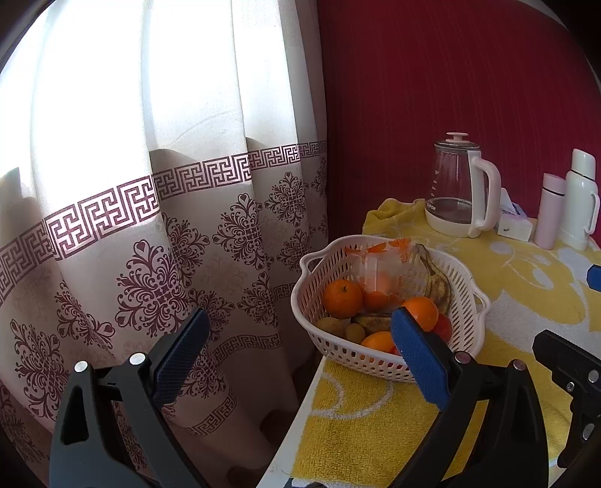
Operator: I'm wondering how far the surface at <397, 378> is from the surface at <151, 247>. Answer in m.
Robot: ~0.288 m
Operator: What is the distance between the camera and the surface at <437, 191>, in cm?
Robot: ~39.7 cm
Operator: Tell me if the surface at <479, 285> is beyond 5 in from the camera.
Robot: yes
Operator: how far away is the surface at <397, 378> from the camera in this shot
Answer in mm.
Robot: ~150 mm
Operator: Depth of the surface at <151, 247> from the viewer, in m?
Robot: ~0.237 m
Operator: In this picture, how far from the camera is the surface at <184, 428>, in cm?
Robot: ~28.5 cm
